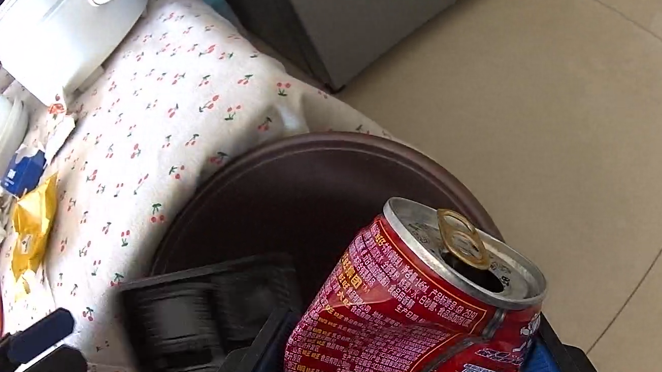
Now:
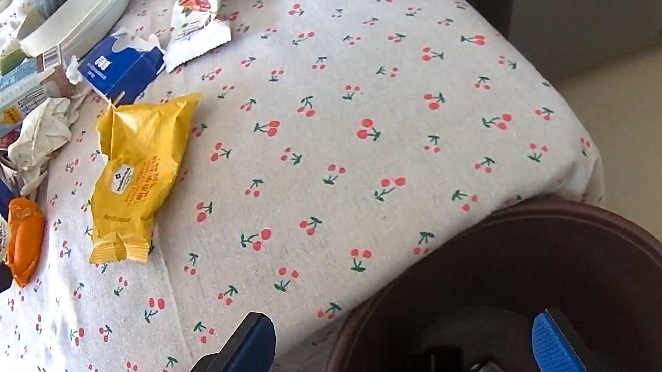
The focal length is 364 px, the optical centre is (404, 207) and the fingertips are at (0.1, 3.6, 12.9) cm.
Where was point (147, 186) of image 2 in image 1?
[37, 241]
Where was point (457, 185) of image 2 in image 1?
[173, 163]
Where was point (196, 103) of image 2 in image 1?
[57, 177]
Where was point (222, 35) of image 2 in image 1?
[70, 124]
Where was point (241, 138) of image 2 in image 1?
[80, 189]
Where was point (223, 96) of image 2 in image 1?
[74, 167]
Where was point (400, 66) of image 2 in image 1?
[159, 96]
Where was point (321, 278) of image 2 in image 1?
[109, 259]
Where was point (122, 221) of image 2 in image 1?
[25, 267]
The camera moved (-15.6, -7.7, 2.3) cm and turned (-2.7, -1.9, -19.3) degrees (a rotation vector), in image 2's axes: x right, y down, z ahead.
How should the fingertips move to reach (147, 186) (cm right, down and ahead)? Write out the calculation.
Same point in image 1: (37, 241)
Lens distortion: too large to triangulate
Depth ≈ 18.7 cm
Right of the camera ≈ -16.1 cm
Down from the camera ≈ -1.3 cm
Offset = (right, down, depth) - fingertips = (-16.1, -1.3, 18.7) - (0.1, 3.6, 12.9) = (-16.2, -4.9, 5.8) cm
Would closing now pinch that exact spot? no
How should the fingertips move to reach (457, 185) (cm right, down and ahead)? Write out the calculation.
Same point in image 1: (173, 163)
Lens distortion: too large to triangulate
Depth ≈ 19.0 cm
Right of the camera = (x - centre x) · depth / focal length = (457 - 404) · 19.0 / 364 = 2.8 cm
Down from the camera = (y - centre y) · depth / focal length = (185 - 207) · 19.0 / 364 = -1.1 cm
Offset = (right, down, depth) - fingertips = (2.8, -1.1, 19.0) - (0.1, 3.6, 12.9) = (2.7, -4.7, 6.1) cm
Would closing now pinch that exact spot? no
